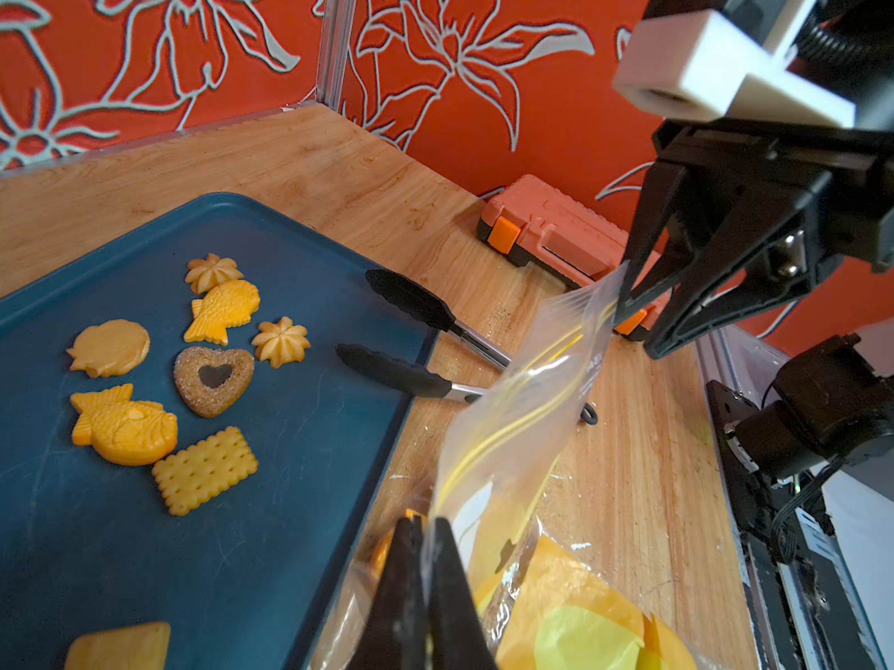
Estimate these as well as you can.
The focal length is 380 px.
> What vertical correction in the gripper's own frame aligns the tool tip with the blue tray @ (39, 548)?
down 8.5 centimeters
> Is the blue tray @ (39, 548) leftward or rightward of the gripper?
left
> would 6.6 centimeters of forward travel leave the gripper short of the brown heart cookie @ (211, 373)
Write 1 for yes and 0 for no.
1
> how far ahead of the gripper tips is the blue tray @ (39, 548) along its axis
about 5.4 centimeters
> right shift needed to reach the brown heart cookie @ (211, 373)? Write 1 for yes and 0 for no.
0
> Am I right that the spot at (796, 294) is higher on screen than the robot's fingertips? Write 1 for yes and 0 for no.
1
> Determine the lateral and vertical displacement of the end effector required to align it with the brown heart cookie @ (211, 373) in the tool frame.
left 14.9 centimeters; down 5.6 centimeters
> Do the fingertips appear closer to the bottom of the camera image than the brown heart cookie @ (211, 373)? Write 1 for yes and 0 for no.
1
